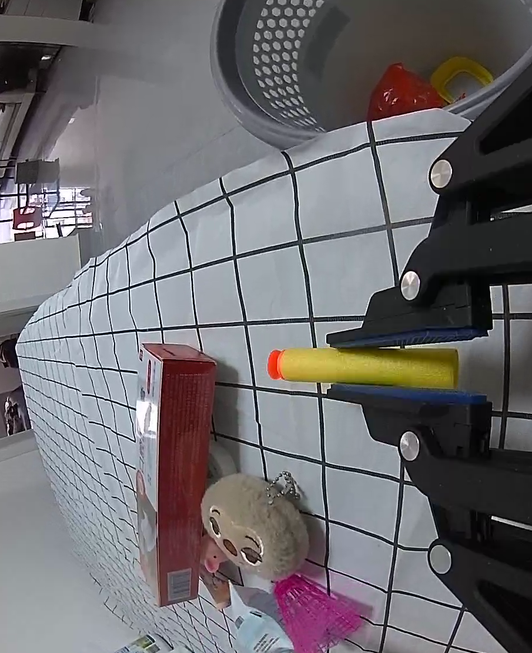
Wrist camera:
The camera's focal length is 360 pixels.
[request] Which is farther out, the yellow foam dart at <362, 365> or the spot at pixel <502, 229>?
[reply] The yellow foam dart at <362, 365>
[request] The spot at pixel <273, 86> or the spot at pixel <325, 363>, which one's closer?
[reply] The spot at pixel <325, 363>
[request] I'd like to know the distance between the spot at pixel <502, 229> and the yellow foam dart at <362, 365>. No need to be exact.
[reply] 68 mm
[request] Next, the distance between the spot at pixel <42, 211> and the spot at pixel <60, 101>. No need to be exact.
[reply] 1134 mm
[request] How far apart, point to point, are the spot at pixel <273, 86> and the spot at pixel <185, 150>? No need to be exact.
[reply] 1305 mm
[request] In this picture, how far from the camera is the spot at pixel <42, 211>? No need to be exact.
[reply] 2969 mm
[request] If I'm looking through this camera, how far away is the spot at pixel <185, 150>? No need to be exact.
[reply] 1390 mm
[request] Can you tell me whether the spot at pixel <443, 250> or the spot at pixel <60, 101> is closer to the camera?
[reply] The spot at pixel <443, 250>
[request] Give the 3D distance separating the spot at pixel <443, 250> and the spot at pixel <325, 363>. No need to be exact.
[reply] 64 mm
